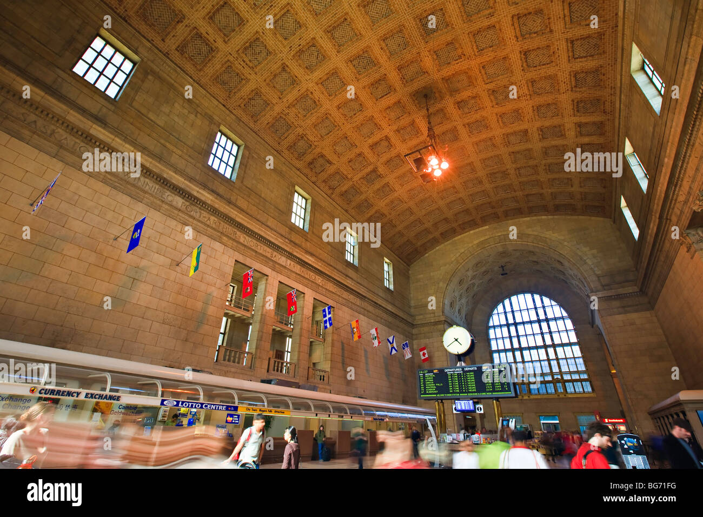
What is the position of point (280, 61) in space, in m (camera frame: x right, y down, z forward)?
(-3.17, -8.80, 14.51)

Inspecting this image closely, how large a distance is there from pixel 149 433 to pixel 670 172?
52.0ft

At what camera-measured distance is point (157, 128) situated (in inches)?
482

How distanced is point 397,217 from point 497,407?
17.7 m

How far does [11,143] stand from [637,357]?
27.2 meters

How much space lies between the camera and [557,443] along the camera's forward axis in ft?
45.8

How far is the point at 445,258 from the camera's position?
2634 cm

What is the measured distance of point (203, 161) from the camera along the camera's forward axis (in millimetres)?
13555

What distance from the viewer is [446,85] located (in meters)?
16.0

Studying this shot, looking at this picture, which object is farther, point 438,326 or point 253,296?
point 438,326

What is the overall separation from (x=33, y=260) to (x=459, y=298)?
25877 millimetres

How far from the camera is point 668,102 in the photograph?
30.4 ft

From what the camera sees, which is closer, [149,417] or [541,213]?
[149,417]

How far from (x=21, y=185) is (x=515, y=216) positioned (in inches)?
1027

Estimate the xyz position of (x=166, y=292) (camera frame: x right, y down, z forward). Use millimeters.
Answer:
(-6164, 1125, 10820)

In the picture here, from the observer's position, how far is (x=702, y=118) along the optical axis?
823cm

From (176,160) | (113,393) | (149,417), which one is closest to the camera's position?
(113,393)

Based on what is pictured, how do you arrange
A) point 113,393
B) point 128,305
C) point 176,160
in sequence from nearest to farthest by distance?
1. point 113,393
2. point 128,305
3. point 176,160

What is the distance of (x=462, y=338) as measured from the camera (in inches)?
326

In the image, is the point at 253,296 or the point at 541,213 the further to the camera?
the point at 541,213

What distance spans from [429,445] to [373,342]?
1116 centimetres

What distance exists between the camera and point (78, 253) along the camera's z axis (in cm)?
910

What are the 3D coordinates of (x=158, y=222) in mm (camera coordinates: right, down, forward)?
(-6717, -1250, 11297)
